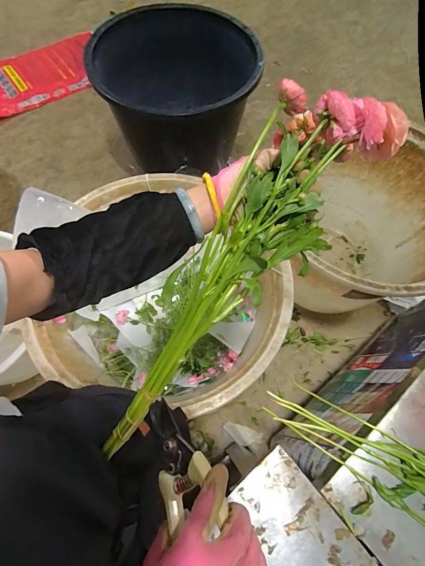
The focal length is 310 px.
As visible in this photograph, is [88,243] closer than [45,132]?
Yes

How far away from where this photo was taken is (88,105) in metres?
1.962

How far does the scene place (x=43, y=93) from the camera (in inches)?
77.89

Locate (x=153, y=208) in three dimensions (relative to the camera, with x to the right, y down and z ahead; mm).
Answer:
(-64, -80, 332)

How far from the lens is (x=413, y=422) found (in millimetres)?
541

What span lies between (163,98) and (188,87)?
0.148m

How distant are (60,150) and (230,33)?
1.094 m

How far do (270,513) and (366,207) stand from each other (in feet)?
4.549

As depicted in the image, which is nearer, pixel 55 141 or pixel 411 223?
pixel 411 223

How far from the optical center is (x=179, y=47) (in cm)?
147.4

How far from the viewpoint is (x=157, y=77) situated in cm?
158.6

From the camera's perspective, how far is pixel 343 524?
48.3 cm

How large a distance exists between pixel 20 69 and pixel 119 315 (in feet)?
7.139

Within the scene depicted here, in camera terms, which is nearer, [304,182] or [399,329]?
[304,182]

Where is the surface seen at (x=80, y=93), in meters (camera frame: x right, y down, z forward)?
(-0.850, -1.219, 1.989)

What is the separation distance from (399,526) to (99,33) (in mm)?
1812

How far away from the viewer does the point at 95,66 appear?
125.0cm

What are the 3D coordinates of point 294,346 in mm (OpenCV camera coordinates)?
(364, 283, 1368)

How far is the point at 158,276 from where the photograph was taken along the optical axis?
1.115 m

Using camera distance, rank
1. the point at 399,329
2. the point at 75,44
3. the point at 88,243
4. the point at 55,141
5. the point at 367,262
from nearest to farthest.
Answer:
the point at 88,243, the point at 399,329, the point at 367,262, the point at 55,141, the point at 75,44

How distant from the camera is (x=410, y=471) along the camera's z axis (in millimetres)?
505

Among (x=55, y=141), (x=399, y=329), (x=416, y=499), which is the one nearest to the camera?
(x=416, y=499)

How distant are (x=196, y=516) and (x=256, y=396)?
108.6 centimetres
